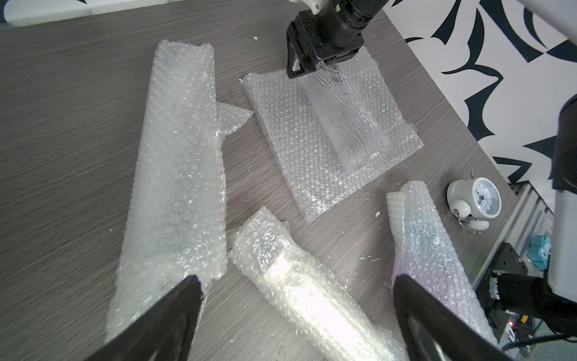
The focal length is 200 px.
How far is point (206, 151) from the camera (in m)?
0.233
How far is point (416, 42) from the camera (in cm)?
58.4
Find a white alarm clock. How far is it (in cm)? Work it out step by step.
Location: (473, 197)
Endpoints: (455, 216), (495, 185)
Apparent size = √((495 - 455)² + (216 - 185)²) = 51 px
Physical size ≈ 10.3 cm
Distance from the camera = focal length · physical size / apparent size = 200 · 10.3 / 51 = 40.4 cm
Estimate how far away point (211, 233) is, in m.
0.208
